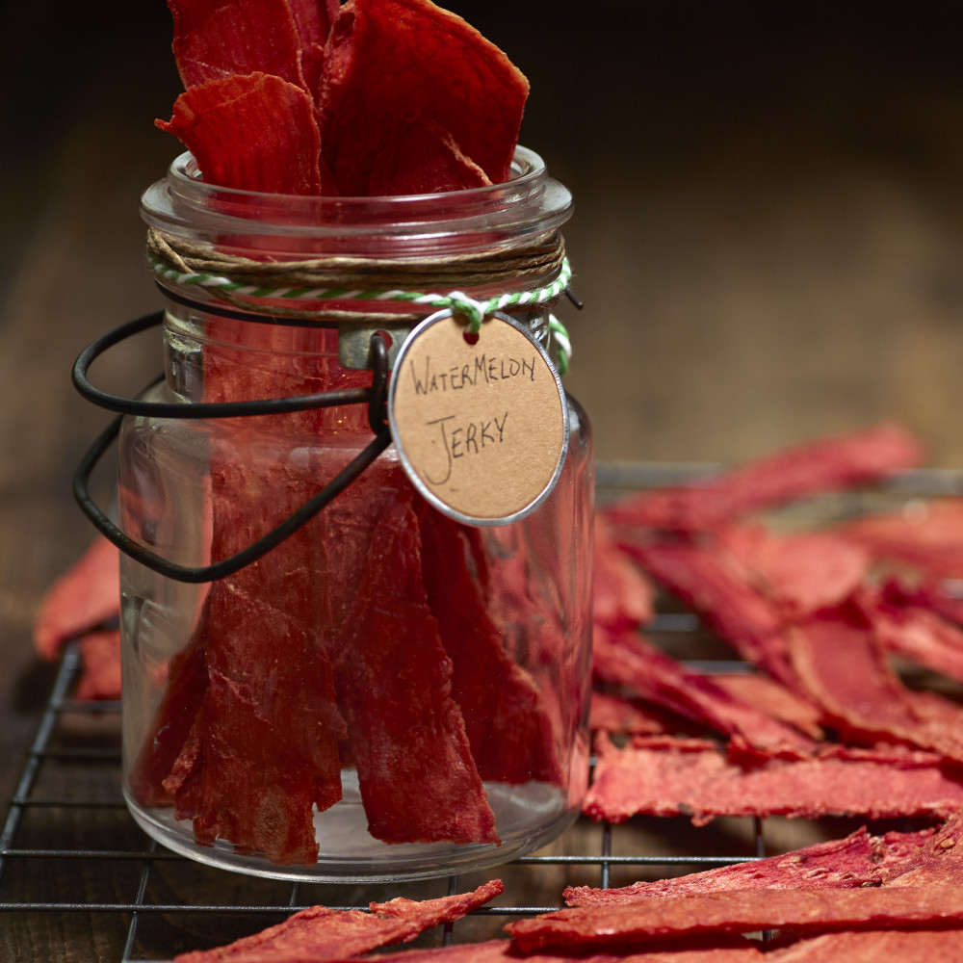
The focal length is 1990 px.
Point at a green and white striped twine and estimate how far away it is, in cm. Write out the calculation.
Position in the image: (401, 295)
Edges: (155, 272), (559, 321)
Size in pixels = √((559 - 155)² + (321 - 272)²) = 407 px
Physical size ≈ 7.3 cm
Distance = focal length · physical size / size in pixels = 1990 · 7.3 / 407 = 35.7 cm
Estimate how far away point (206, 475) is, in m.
0.377
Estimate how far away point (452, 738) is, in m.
0.370
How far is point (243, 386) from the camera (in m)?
0.368
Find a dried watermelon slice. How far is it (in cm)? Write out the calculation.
Position in the image: (405, 703)
Edges: (388, 507), (429, 839)
Size in pixels = √((429 - 388)² + (839 - 507)²) = 335 px
Physical size ≈ 6.2 cm
Distance = focal length · physical size / size in pixels = 1990 · 6.2 / 335 = 36.8 cm
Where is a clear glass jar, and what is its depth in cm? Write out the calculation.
Position in the image: (367, 593)
Edges: (303, 200), (373, 876)
Size in pixels = √((373 - 303)² + (876 - 200)²) = 680 px
Physical size ≈ 12.6 cm
Distance = focal length · physical size / size in pixels = 1990 · 12.6 / 680 = 36.9 cm
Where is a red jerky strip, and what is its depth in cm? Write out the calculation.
Position in the image: (775, 870)
Edges: (567, 901), (931, 835)
Size in pixels = √((931 - 567)² + (901 - 835)²) = 370 px
Physical size ≈ 7.0 cm
Distance = focal length · physical size / size in pixels = 1990 · 7.0 / 370 = 37.6 cm
